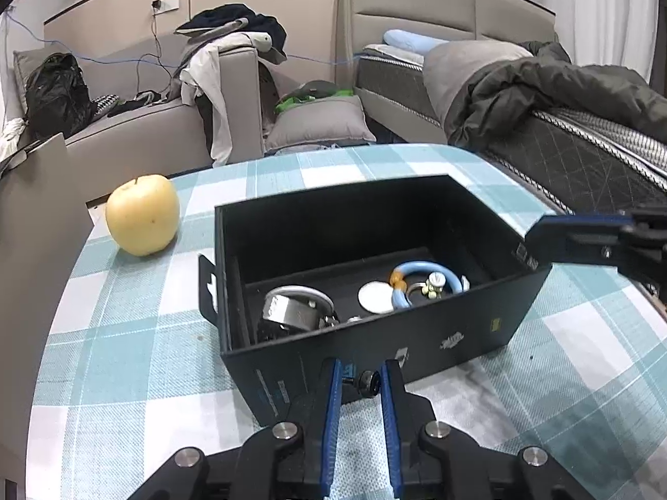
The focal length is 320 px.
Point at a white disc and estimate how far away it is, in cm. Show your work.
Position in the image: (377, 296)
Endpoints: (358, 297), (391, 297)
Apparent span = 391 - 358 = 33 px
Physical span ≈ 2.4 cm
Distance = focal length * physical span / apparent span = 320 * 2.4 / 33 = 23.3 cm
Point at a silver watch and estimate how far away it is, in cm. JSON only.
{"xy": [292, 309], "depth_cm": 17.0}
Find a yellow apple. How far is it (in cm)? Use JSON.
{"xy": [142, 214], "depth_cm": 21.8}
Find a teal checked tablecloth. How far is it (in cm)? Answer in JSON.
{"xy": [127, 379], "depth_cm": 16.8}
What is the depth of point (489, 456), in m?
0.071
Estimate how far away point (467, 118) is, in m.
0.702
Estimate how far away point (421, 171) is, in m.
0.406
